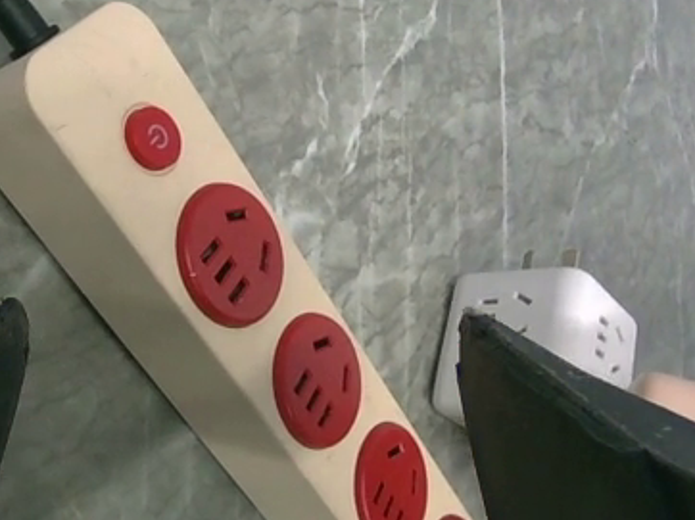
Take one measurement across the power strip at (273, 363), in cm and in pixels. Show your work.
Real span ~ 5.2 cm
Edge pixels: (187, 422), (342, 318)
Span in the image = sqrt((342 - 187)**2 + (422 - 318)**2) = 187 px
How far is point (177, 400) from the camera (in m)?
0.203
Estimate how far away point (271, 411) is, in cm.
19.2
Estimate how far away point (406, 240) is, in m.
0.294
